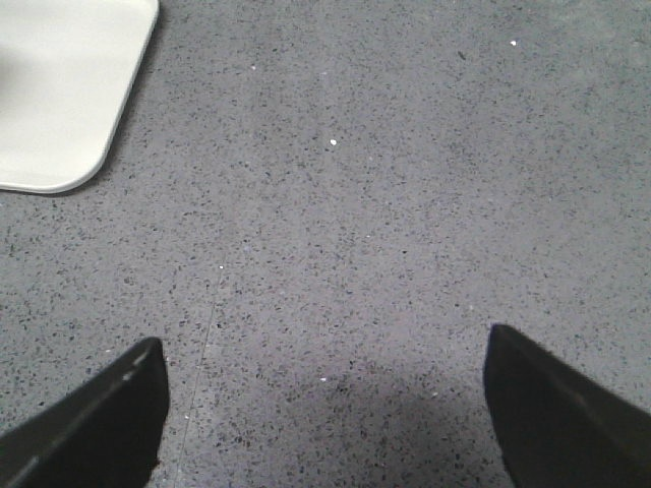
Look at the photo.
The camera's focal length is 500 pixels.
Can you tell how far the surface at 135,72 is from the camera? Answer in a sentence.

I'd say 15.4 inches.

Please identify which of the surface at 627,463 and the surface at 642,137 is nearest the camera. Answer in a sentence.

I'd say the surface at 627,463.

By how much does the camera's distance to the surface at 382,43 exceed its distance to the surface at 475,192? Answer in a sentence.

Depth difference is 2.8 inches.

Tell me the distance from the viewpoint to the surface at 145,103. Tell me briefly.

Close to 15.1 inches.

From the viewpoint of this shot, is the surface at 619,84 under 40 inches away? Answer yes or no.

Yes

